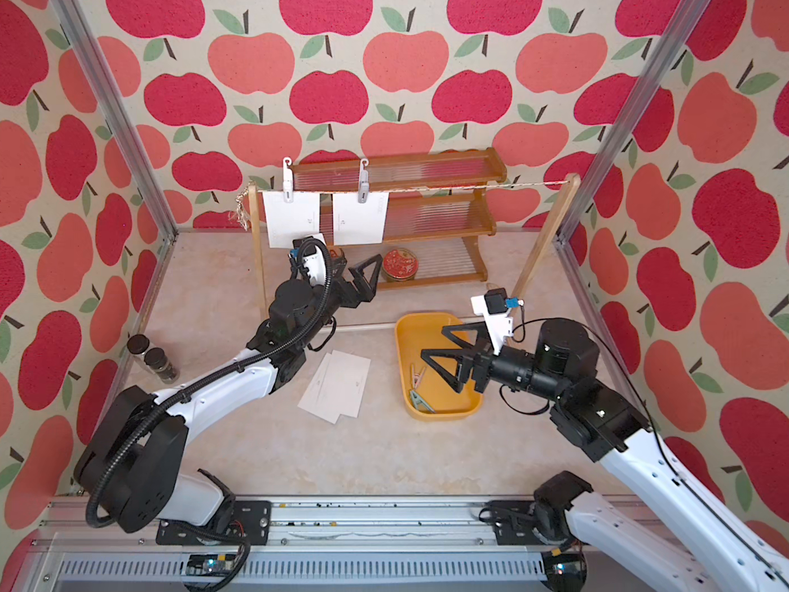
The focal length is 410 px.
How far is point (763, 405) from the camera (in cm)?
67.1
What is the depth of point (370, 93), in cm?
96.7
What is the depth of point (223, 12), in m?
0.833
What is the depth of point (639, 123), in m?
0.966
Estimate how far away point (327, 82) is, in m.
0.948
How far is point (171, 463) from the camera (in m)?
0.439
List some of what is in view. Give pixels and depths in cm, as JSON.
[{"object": "teal clothespin", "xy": [416, 400], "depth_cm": 88.7}, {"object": "aluminium base rail", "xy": [313, 537], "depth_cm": 74.2}]
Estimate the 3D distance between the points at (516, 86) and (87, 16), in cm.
92.1
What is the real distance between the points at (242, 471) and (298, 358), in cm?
34.0
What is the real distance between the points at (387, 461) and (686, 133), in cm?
90.6
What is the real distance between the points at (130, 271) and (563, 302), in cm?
112.7
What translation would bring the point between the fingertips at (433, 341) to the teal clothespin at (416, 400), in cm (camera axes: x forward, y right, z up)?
20.2, 0.7, -16.3
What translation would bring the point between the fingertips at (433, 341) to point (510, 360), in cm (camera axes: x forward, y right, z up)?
-8.3, 9.4, -1.4
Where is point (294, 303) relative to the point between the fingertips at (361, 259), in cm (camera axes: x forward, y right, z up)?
-17.6, -10.7, -7.0
